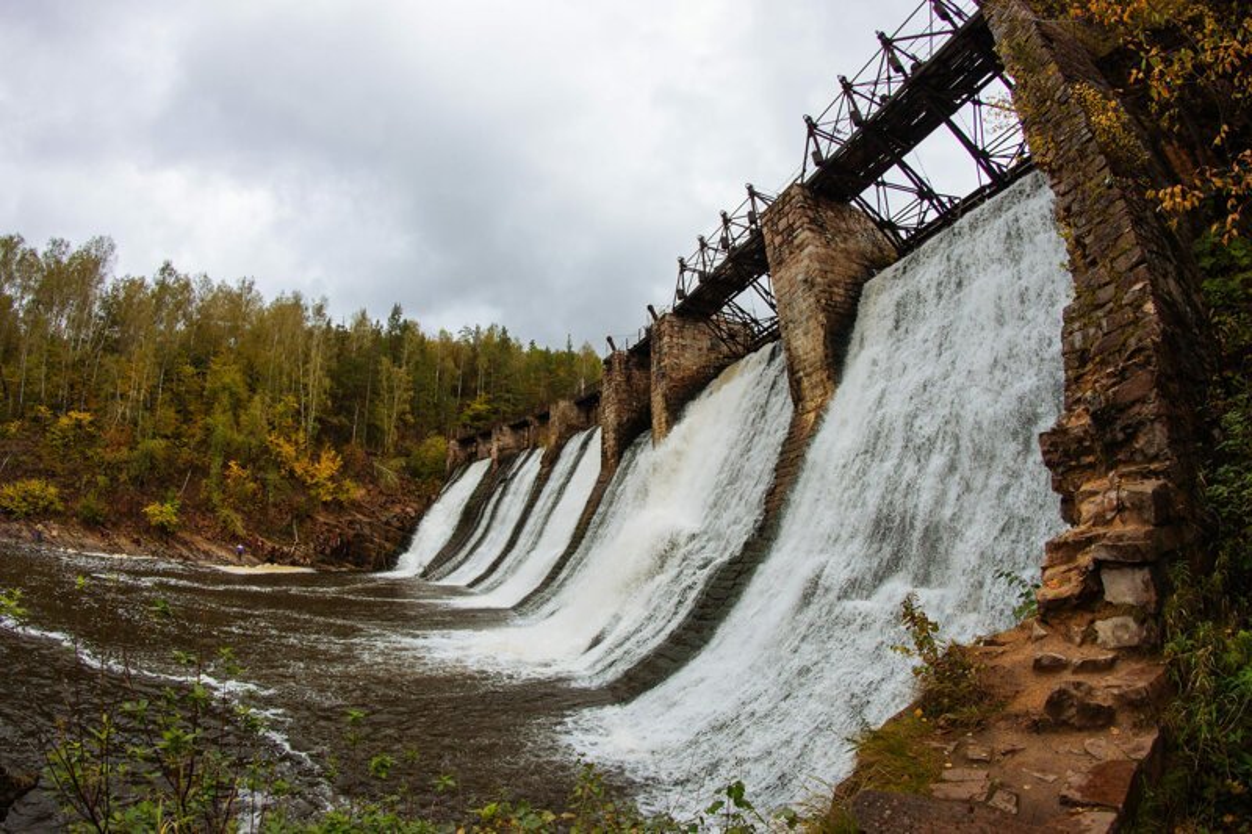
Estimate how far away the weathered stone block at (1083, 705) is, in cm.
331.8
